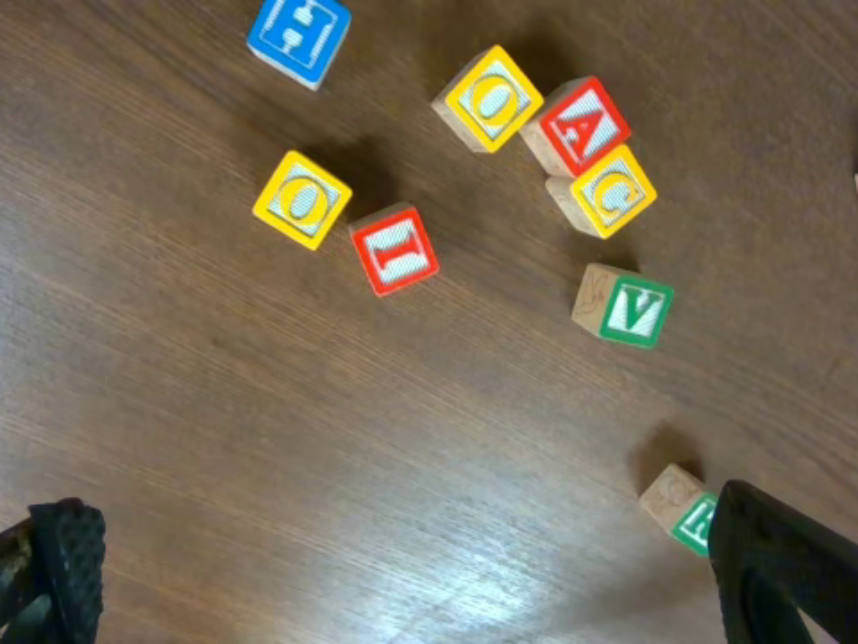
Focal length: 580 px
Held up as a printed transparency and seen from its reverse side, which side of the blue cube near column 299, row 33 would the green-faced cube near column 624, row 303 be on, right or left? -> Left
From the camera's view, is the claim 'the blue cube near column 299, row 33 is not left of the green-faced cube near column 624, row 303' mistaken? -> Yes
